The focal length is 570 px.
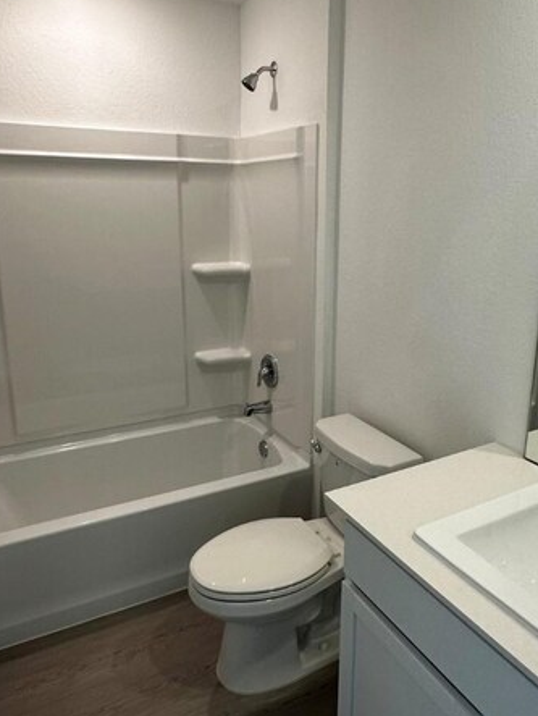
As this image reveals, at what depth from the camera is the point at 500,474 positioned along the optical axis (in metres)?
1.44

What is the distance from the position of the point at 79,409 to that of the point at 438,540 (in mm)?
2020

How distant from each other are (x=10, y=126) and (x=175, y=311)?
41.9 inches

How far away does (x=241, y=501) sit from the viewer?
2.39 m

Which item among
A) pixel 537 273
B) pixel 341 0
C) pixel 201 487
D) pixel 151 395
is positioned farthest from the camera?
pixel 151 395

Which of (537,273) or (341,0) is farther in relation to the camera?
(341,0)

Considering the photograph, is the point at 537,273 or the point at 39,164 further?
the point at 39,164

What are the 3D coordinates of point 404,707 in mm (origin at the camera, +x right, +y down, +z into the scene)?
(289, 729, 1222)

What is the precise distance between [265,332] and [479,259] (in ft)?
4.34

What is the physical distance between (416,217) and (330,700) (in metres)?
1.57

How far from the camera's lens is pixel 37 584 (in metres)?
2.10

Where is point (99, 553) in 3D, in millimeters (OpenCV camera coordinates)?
(-620, 714, 2169)

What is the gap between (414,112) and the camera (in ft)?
5.64

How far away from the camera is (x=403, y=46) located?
173 centimetres

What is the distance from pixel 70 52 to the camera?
237 cm

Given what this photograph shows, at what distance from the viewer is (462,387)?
1.70m

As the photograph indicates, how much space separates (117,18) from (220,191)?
0.86 metres

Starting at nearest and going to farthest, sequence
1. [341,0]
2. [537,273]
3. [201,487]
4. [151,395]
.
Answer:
[537,273], [341,0], [201,487], [151,395]

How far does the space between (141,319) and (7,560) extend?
1.19m

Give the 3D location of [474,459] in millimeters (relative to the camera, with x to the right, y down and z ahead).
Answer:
(557, 270, 1524)

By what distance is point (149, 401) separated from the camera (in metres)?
2.91

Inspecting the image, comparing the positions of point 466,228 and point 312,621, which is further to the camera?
point 312,621

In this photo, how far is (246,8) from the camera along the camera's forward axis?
2565 mm
